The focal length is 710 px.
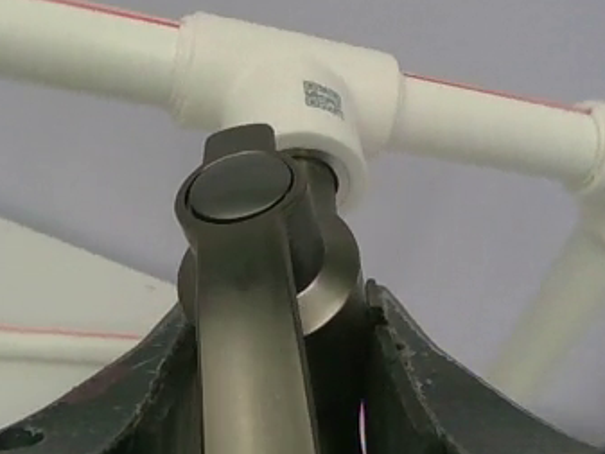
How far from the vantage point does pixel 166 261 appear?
652 millimetres

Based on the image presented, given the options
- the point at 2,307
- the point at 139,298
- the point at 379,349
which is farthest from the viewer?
the point at 139,298

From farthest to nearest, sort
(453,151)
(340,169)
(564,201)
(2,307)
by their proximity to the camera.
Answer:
(2,307), (564,201), (453,151), (340,169)

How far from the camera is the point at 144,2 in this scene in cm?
52.1

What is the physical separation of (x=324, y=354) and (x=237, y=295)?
0.02 m

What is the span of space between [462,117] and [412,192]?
0.34 meters

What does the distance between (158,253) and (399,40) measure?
0.30 m

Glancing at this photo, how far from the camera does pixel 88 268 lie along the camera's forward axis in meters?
0.64

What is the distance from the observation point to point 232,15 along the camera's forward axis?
0.51 meters

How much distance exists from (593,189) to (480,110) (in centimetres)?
5.5

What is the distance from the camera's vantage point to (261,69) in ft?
0.62

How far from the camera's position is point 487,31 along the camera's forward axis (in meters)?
0.47

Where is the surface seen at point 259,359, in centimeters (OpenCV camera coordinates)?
(-0.6, 1.9, 10.3)

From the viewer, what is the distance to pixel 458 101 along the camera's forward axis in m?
0.22

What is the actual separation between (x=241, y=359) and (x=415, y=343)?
2.9cm

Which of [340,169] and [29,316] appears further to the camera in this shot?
[29,316]

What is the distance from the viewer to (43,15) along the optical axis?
18.1 cm

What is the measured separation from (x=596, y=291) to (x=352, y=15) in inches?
11.11

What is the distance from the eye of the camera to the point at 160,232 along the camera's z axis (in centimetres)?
63.7

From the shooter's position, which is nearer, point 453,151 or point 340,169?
point 340,169

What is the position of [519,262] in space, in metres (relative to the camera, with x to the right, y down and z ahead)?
(0.177, 0.029, 0.572)

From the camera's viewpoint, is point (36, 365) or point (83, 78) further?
point (36, 365)

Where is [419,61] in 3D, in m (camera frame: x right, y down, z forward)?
(0.083, -0.117, 0.496)
